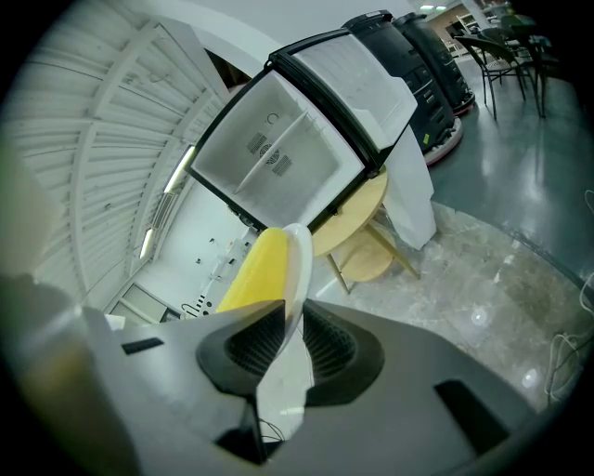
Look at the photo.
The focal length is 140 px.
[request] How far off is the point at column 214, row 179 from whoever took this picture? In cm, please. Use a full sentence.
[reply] The distance between the lens and the point at column 214, row 179 is 39.7 cm.
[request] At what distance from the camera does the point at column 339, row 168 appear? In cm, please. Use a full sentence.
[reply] Relative to the camera, the point at column 339, row 168 sits at a depth of 55.3 cm.
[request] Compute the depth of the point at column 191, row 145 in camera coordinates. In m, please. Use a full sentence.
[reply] The z-distance from the camera to the point at column 191, row 145 is 2.167 m.
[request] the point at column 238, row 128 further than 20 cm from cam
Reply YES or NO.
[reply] YES.
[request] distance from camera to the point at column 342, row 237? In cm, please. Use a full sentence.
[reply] The depth of the point at column 342, row 237 is 39.3 cm.
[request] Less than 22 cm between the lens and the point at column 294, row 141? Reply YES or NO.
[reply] NO.
